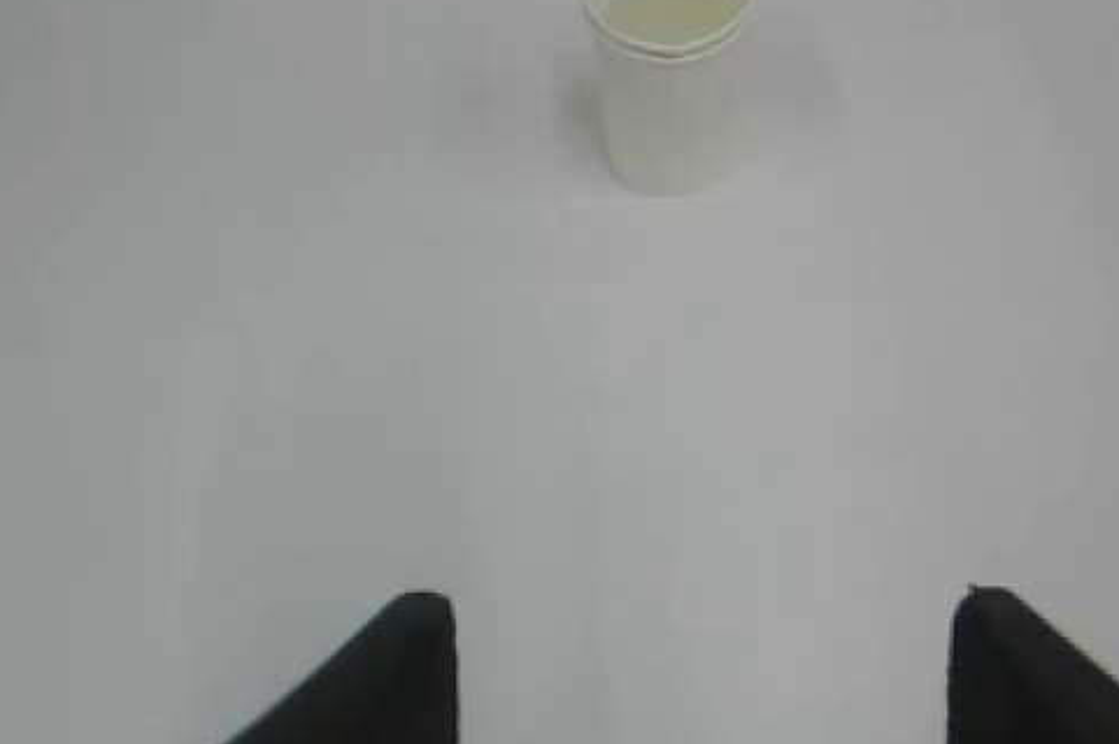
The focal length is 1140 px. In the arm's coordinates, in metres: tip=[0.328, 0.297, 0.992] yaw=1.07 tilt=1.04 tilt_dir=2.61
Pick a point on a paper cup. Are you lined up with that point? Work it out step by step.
Paper cup: pixel (671, 61)
Going straight down, the gripper lands: below the picture
Offset right in the picture ≈ -0.002 m
Offset up in the picture ≈ 0.306 m
Picture right, in the arm's axes = (cos(yaw), sin(yaw)) = (cos(1.07), sin(1.07)) = (0.480, 0.877)
Picture up, in the arm's axes = (-sin(yaw), cos(yaw)) = (-0.877, 0.480)
Move = offset right * picture right + offset up * picture up = -0.002 * (0.480, 0.877) + 0.306 * (-0.877, 0.480) = (-0.269, 0.145) m
Goal = tip + move = (0.328, 0.297) + (-0.269, 0.145) = (0.059, 0.442) m
Length of the move = sqrt((-0.269)^2 + 0.145^2) = 0.306 m
Lined up (within 0.02 m)? 0.306 >= 0.02, so no
